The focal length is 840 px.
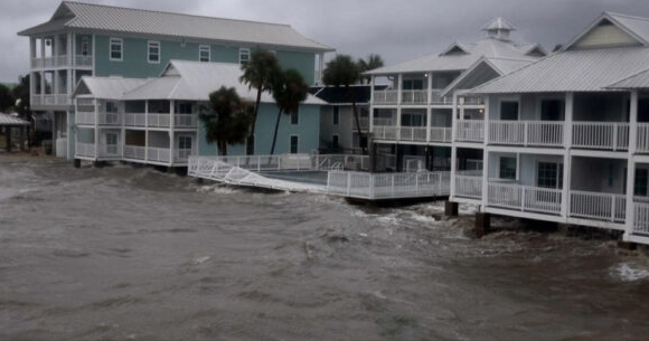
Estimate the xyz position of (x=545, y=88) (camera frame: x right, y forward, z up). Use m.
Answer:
(7.06, 26.88, 2.61)

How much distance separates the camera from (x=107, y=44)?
6463cm

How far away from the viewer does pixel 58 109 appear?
65704 mm

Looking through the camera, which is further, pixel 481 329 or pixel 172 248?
pixel 172 248

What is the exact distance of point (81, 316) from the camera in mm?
17395

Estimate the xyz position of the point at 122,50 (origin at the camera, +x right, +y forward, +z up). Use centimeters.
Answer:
(-1573, 6538, 932)

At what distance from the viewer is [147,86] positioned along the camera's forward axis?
54.4 meters

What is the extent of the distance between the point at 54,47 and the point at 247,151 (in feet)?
79.2

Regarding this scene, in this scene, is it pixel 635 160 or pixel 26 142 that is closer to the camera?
pixel 635 160

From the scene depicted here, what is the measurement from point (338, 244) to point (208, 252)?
4.29 metres

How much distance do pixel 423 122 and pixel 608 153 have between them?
2695 cm

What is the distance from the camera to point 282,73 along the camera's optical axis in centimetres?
5003

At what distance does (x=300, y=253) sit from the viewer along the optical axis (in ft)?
83.7

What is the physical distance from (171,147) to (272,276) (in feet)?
96.4

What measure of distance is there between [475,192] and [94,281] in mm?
14634

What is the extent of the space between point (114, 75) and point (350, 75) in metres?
20.5

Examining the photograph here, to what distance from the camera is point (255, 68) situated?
49154mm

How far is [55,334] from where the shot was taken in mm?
16050

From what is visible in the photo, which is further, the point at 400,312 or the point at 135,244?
the point at 135,244

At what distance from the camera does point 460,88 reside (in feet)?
109

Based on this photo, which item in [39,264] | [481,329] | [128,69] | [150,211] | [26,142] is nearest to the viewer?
[481,329]

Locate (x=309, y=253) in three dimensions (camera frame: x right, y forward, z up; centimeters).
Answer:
(-46, 2542, -251)

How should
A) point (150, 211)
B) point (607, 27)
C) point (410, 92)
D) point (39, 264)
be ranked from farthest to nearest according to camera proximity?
point (410, 92) > point (150, 211) > point (607, 27) > point (39, 264)
